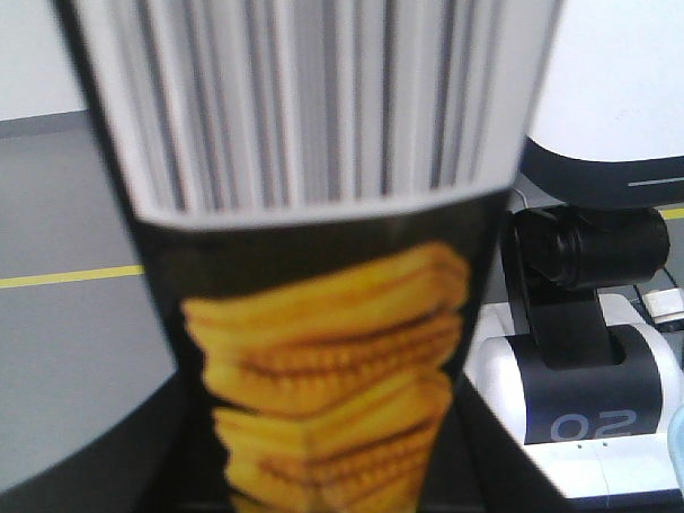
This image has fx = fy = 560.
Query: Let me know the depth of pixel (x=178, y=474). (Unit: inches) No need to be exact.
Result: 3in
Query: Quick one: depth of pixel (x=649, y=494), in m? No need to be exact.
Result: 0.86m
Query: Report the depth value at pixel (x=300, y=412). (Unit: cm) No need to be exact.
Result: 6cm
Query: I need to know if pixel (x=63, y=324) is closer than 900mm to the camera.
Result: no
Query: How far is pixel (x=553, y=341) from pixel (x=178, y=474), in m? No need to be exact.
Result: 0.91m
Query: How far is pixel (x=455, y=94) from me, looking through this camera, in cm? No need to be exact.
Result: 5cm
